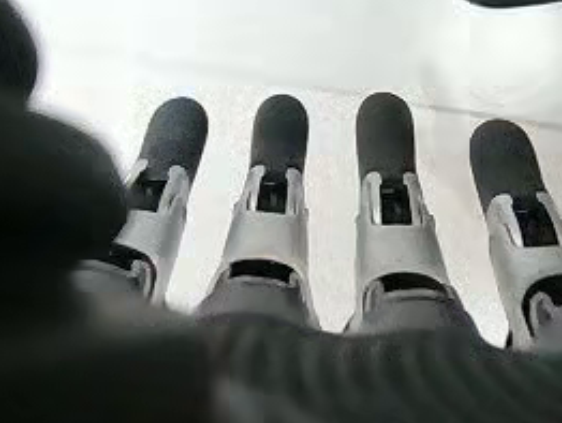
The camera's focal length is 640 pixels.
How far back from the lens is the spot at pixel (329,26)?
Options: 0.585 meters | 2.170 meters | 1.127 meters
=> 0.585 meters
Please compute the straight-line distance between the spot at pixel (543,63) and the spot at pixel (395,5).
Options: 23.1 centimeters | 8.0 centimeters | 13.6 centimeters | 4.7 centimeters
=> 13.6 centimeters
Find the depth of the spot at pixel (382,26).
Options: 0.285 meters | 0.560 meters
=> 0.560 meters
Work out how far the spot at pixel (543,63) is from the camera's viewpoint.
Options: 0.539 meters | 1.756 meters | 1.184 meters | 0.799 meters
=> 0.539 meters
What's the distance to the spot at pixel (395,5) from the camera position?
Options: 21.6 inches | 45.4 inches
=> 21.6 inches
